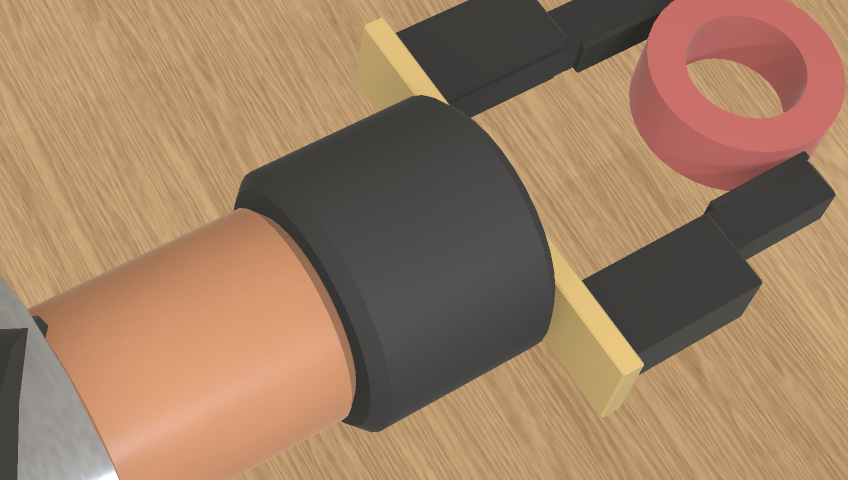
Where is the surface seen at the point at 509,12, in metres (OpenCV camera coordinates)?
(0.022, -0.058, 0.435)

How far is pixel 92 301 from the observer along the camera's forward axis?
36.2 cm

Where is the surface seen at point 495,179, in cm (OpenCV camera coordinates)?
(1.6, -1.3, 38.1)

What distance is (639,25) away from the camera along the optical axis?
445 mm

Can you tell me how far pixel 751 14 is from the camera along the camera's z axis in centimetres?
44.5

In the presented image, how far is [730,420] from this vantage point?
59.28 inches

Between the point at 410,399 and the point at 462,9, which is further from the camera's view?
the point at 462,9

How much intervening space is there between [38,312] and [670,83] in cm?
16.7

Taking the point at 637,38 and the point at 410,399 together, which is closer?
the point at 410,399

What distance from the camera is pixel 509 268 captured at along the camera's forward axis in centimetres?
38.0

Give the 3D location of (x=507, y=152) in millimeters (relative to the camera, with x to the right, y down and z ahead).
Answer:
(79, -83, 1631)

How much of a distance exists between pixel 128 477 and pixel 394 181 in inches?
3.37

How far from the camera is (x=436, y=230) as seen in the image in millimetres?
373

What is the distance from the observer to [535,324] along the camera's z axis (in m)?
0.393

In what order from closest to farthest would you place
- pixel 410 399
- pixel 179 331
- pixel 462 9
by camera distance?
pixel 179 331 → pixel 410 399 → pixel 462 9

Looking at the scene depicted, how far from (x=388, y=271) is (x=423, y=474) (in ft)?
3.702

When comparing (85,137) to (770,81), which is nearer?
(770,81)

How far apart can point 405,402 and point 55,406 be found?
0.276 ft

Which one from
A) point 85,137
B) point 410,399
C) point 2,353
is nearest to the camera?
point 2,353

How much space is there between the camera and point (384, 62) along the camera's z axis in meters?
0.422

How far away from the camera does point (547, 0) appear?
5.624 feet

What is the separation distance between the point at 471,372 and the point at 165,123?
128.5 centimetres

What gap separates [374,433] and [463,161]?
1132 mm
